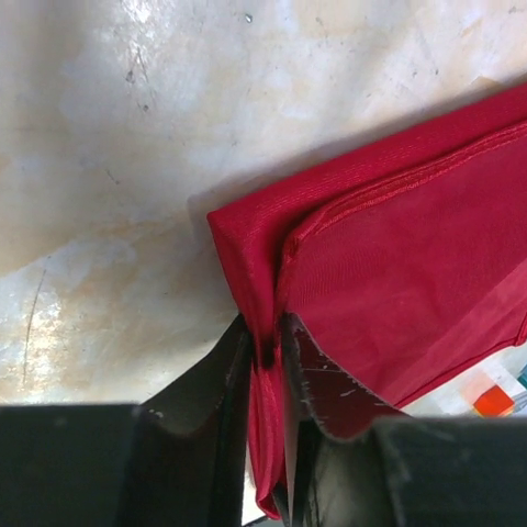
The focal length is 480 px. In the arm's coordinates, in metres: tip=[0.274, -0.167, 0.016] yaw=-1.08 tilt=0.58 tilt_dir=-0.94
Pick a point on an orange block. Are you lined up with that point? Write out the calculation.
Orange block: pixel (495, 403)
Where the gripper would land: (261, 319)
Error right in the image ≈ 0.287 m
Error up in the image ≈ -0.335 m
Image right, in the arm's axes = (cos(yaw), sin(yaw)) = (cos(-1.08), sin(-1.08)) = (0.471, -0.882)
Image up, in the arm's axes = (-sin(yaw), cos(yaw)) = (0.882, 0.471)
Move = error right * image right + error up * image up = 0.287 * (0.471, -0.882) + (-0.335) * (0.882, 0.471) = (-0.160, -0.411) m
Goal = tip + move = (0.274, -0.167) + (-0.160, -0.411) = (0.114, -0.578) m
Distance to move = sqrt((-0.160)^2 + (-0.411)^2) = 0.441 m
Lined up (within 0.02 m)? 0.441 >= 0.02, so no
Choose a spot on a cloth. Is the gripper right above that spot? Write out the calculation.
Cloth: pixel (407, 242)
Where the gripper would land: (261, 319)
Error right in the image ≈ 0.058 m
Error up in the image ≈ 0.007 m
Image right, in the arm's axes = (cos(yaw), sin(yaw)) = (cos(-1.08), sin(-1.08)) = (0.471, -0.882)
Image up, in the arm's axes = (-sin(yaw), cos(yaw)) = (0.882, 0.471)
Move = error right * image right + error up * image up = 0.058 * (0.471, -0.882) + 0.007 * (0.882, 0.471) = (0.033, -0.048) m
Goal = tip + move = (0.274, -0.167) + (0.033, -0.048) = (0.307, -0.215) m
Distance to move = sqrt(0.033^2 + (-0.048)^2) = 0.058 m
Lined up (within 0.02 m)? 0.058 >= 0.02, so no
